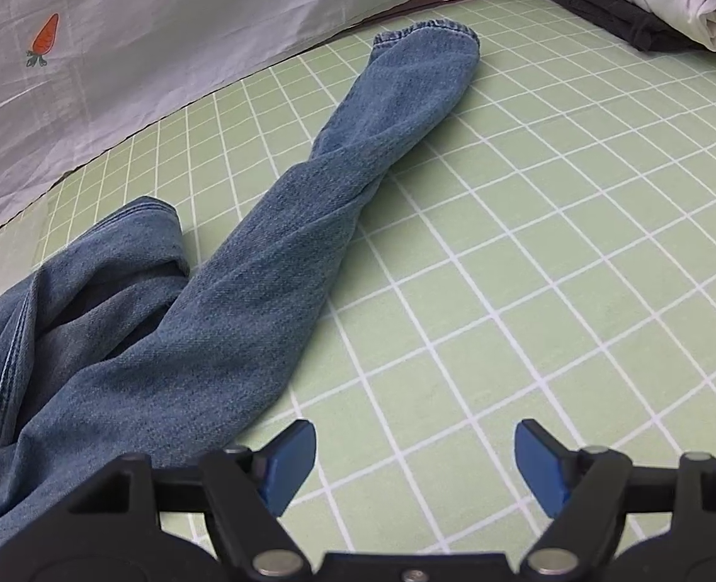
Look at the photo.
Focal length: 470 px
- the spot at [261, 87] ↔ the spot at [238, 531] distance (cm): 53
- direct distance the spot at [363, 482]–the spot at [346, 286] (cm): 12
- the spot at [261, 87] range from camera (cm): 50
- larger camera distance the spot at [330, 455] or the spot at [136, 200]: spot at [136, 200]
- the spot at [363, 482] z distance from camera (cm): 21
